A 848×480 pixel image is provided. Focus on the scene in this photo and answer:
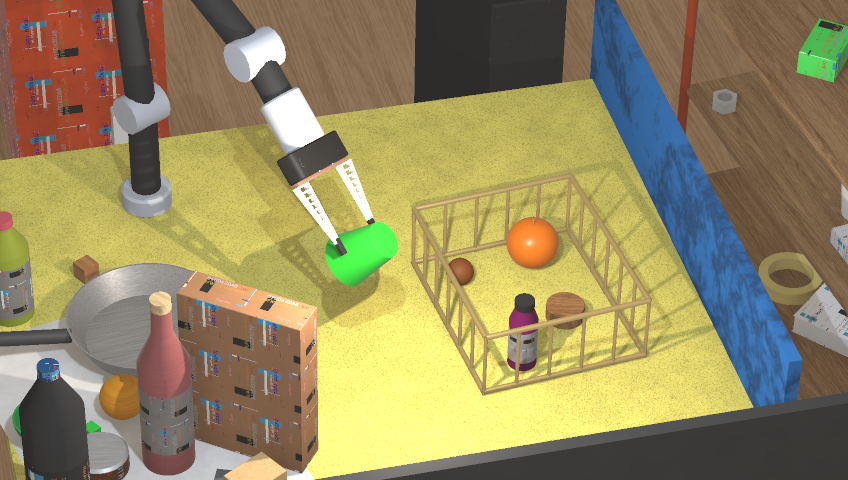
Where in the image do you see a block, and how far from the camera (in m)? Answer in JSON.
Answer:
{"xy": [85, 269], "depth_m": 4.385}

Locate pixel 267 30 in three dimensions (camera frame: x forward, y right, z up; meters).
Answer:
(4.100, -0.224, 0.300)

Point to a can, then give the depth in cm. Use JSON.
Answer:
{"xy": [107, 456], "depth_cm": 406.2}

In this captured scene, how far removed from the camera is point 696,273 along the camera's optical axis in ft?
14.43

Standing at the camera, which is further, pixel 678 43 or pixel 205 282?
pixel 678 43

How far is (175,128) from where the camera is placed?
19.771 feet

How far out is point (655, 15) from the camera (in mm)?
6369

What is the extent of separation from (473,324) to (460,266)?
0.20 metres

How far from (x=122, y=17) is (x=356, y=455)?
76.1 centimetres

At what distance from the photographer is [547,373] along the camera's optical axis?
4.24 m

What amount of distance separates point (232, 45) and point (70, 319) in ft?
1.68

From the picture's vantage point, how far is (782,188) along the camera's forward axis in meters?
4.58

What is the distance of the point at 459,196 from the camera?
4397 mm

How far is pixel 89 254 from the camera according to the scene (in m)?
4.46

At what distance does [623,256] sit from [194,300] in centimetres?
70.0

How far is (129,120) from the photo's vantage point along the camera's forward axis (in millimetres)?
4410

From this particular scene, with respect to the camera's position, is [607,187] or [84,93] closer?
[607,187]

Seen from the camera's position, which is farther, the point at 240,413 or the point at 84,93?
the point at 84,93

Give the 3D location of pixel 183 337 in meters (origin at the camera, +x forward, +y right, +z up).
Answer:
(4.020, -0.337, -0.137)
